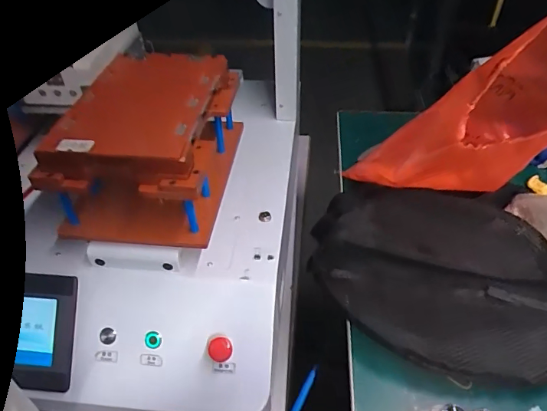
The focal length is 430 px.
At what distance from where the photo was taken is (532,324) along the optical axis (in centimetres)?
42.4

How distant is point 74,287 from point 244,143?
434 millimetres

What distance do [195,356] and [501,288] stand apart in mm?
363

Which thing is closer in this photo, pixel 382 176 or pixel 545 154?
pixel 382 176

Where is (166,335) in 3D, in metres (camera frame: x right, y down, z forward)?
(-0.135, 0.164, 0.542)

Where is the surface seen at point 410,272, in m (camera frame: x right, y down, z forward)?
(0.158, 0.077, 0.495)

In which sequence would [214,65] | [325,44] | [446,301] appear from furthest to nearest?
[325,44] → [214,65] → [446,301]

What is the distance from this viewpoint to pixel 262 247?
1.886ft

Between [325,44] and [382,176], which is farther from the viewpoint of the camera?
[325,44]

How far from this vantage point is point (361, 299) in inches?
18.91

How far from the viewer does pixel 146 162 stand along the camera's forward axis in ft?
1.480

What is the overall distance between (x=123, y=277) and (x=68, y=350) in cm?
11.6

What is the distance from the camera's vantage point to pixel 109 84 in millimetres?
616

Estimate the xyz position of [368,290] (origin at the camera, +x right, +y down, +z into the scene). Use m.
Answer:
(0.108, 0.096, 0.488)

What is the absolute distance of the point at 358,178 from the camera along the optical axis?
607 mm

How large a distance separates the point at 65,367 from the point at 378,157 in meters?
0.481

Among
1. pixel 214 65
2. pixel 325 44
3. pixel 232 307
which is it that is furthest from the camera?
pixel 325 44

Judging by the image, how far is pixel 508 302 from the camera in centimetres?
44.4

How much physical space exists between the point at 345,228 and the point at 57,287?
0.376 meters

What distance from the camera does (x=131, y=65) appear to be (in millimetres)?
608

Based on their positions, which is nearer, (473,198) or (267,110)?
(473,198)

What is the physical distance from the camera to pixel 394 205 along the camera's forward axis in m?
0.530

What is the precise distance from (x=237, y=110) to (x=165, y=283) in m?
0.448
